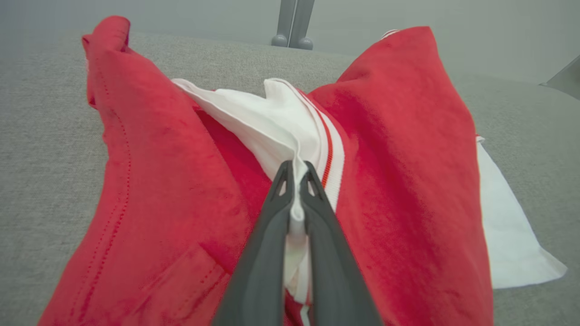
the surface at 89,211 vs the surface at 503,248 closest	The surface at 89,211.
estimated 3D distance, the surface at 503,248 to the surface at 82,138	303 millimetres.
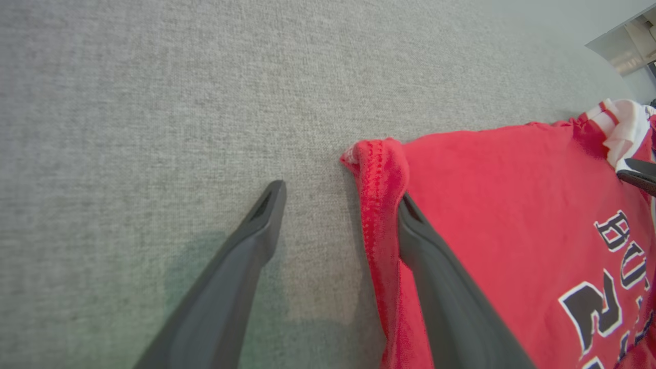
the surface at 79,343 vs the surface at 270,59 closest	The surface at 79,343.
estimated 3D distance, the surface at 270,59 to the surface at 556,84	282 millimetres.
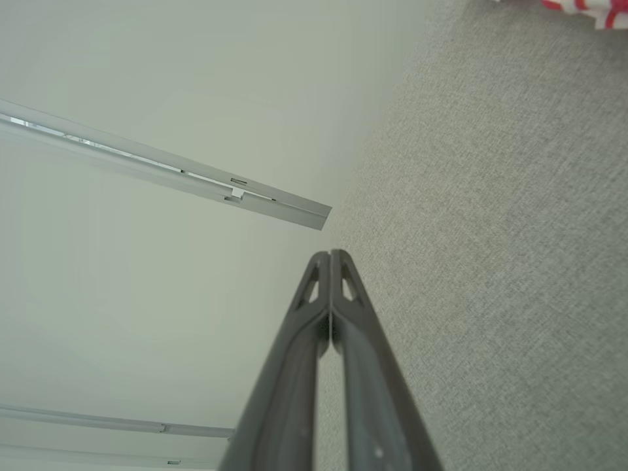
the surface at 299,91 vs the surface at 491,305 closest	The surface at 491,305.
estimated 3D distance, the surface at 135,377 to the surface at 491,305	1188 millimetres.
